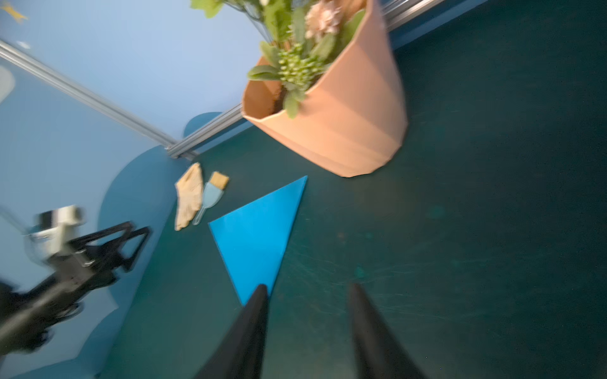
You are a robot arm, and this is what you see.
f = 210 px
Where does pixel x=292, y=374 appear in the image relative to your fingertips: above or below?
Below
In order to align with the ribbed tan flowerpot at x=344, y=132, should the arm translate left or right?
Right
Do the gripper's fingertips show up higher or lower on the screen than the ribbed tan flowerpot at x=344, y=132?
Lower
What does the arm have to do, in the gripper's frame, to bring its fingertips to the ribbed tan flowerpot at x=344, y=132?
4.6 cm right / 2.5 cm up / 18.1 cm forward
